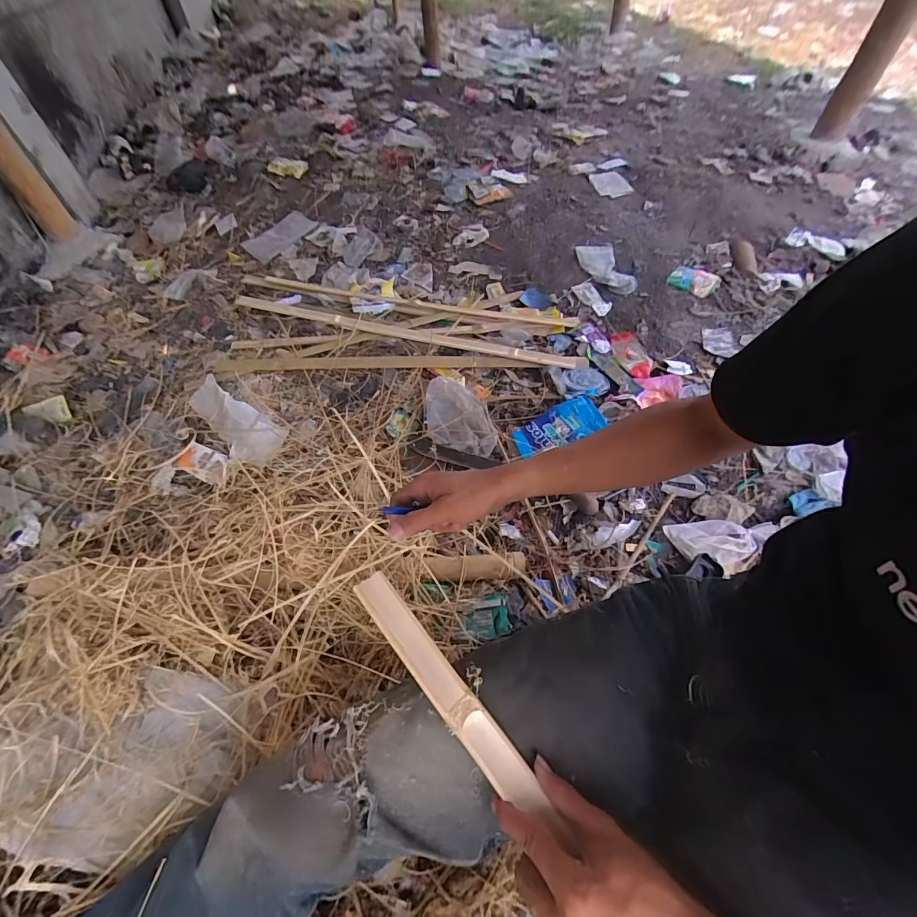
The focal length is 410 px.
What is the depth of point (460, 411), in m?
0.86
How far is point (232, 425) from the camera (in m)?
0.88
